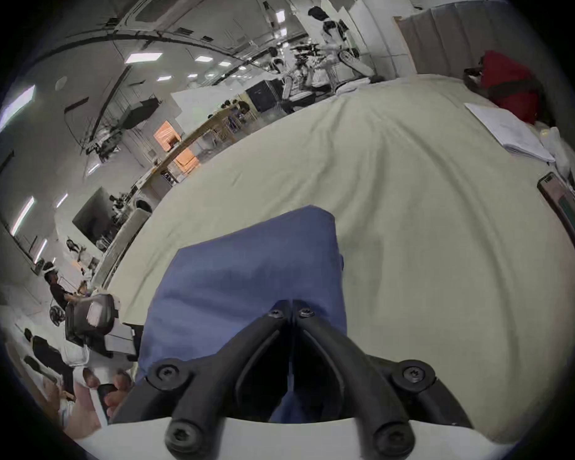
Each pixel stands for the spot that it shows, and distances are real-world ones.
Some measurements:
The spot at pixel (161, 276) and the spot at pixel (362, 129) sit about 51.9 cm from each other.
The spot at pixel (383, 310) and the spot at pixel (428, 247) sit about 6.3 cm from each other.
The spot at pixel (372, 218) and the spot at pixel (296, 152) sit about 26.8 cm from each other.
